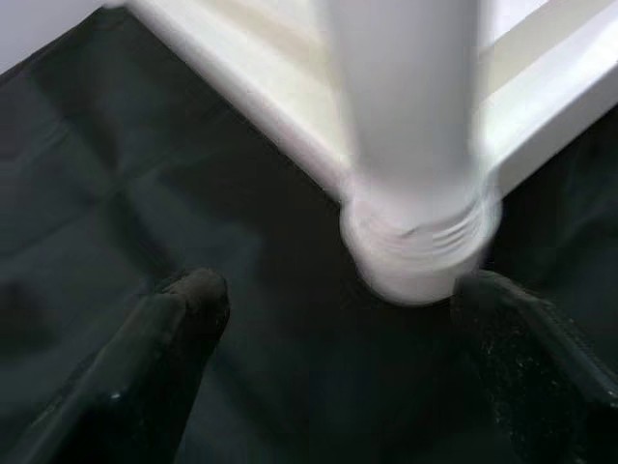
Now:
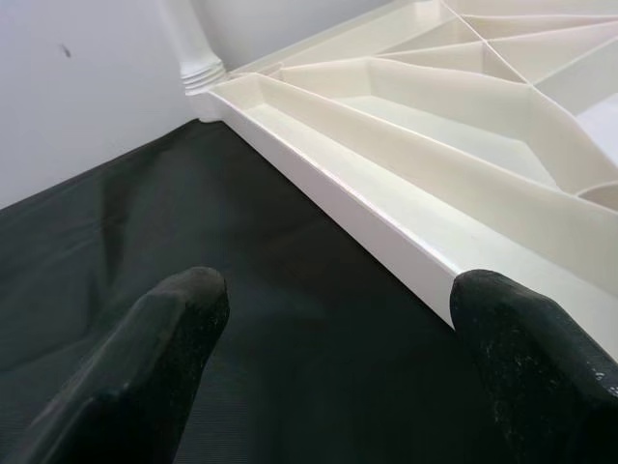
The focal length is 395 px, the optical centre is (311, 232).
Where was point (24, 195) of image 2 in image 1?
out of view
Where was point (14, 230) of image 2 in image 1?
out of view
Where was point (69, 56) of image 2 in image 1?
out of view
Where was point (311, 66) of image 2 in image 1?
out of view
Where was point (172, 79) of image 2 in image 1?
out of view
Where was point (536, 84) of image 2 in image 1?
out of view
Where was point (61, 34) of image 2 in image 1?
out of view
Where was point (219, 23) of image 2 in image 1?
out of view
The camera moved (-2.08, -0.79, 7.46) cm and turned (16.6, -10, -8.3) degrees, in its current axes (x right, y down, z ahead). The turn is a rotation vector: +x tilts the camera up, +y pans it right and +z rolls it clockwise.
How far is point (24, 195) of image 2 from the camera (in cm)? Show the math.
Same point in image 1: out of view, so can't triangulate
Depth ≈ 38.8 cm
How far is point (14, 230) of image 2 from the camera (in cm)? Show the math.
Same point in image 1: out of view, so can't triangulate
Depth ≈ 32.7 cm
